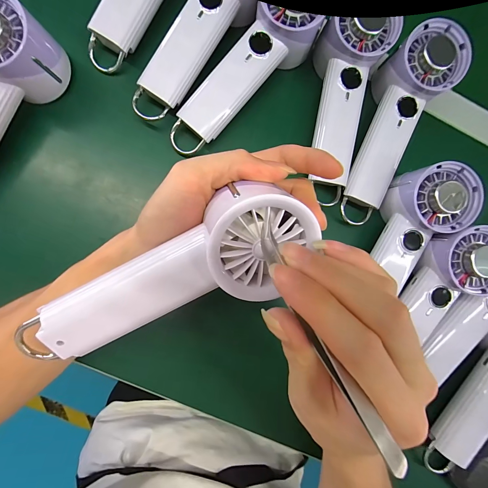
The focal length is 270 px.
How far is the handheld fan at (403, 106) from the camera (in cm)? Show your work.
Opposite edges: (461, 26), (340, 211)
Actual span ≈ 22.5 cm
Span in pixels = √((461 - 340)² + (211 - 26)²) = 221 px
Depth = focal length · actual span / span in pixels = 270 · 22.5 / 221 = 27.5 cm
